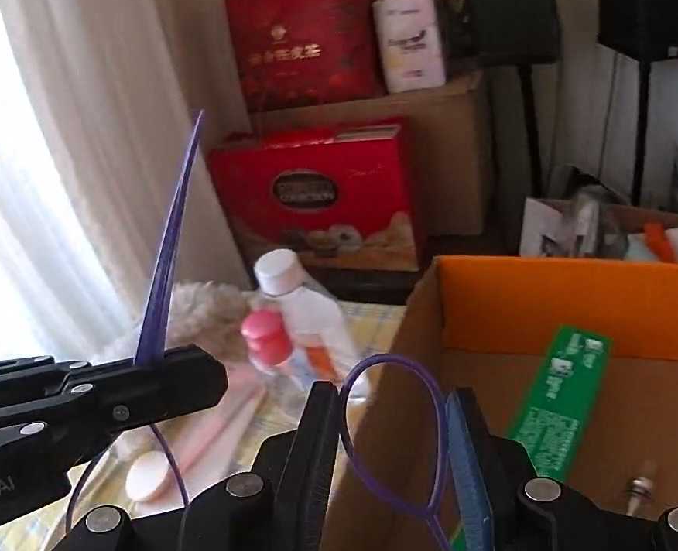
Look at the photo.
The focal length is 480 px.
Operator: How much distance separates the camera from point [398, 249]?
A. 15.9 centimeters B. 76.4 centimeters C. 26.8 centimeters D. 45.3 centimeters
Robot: B
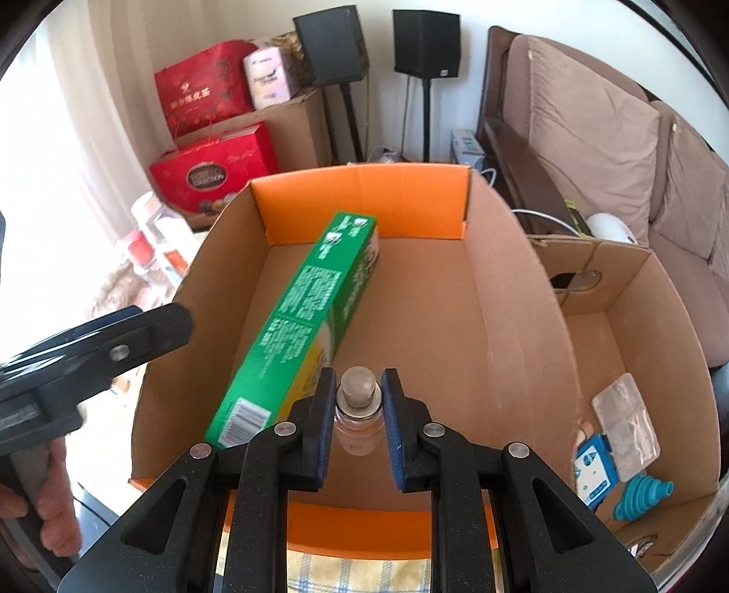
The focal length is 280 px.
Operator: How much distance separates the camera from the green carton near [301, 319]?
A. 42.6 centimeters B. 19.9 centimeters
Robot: B
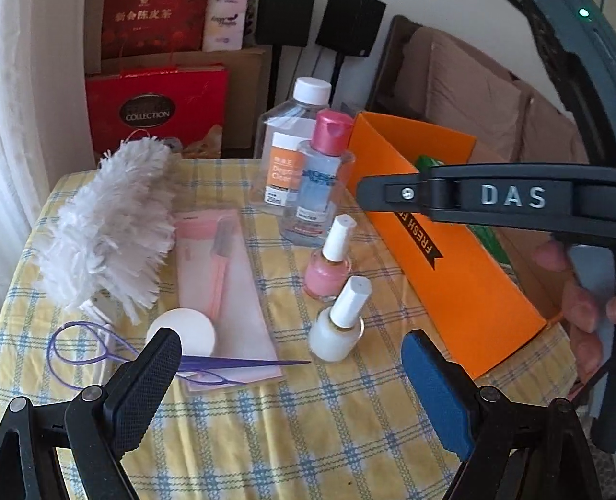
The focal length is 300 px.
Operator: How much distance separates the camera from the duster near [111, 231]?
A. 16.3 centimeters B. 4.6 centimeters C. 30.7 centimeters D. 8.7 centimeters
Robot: A
